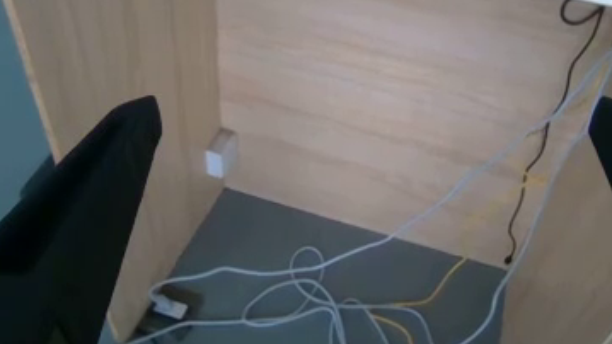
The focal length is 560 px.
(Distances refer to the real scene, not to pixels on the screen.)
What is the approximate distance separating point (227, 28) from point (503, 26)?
50.7cm

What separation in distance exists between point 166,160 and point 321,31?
14.83 inches

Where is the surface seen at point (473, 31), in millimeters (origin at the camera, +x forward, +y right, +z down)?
(923, 284, -238)

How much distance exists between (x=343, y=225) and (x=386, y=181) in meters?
0.180

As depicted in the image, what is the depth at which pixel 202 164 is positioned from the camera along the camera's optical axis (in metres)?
1.226

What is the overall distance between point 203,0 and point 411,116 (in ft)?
1.454

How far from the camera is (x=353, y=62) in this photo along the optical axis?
1.037m

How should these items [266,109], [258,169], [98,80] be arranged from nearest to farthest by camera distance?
[98,80] < [266,109] < [258,169]

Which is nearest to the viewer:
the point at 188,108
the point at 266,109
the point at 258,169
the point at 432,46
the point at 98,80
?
the point at 98,80

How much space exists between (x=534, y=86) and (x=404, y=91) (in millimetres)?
232

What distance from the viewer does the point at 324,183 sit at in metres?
1.279

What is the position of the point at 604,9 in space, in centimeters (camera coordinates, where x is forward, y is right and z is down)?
(82.2, 46.0, -25.0)

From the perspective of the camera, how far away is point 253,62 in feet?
3.626

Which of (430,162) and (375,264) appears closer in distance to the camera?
(430,162)

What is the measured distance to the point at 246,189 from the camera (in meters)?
1.376

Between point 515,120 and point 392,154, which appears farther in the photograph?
point 392,154

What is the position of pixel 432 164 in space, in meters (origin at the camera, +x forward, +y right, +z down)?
(1.143, 0.261, -0.016)

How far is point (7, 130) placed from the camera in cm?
150.6

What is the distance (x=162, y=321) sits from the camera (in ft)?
3.892

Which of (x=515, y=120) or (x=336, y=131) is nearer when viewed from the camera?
(x=515, y=120)

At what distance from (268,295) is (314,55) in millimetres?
522

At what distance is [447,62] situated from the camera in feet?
3.204

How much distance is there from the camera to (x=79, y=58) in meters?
0.734
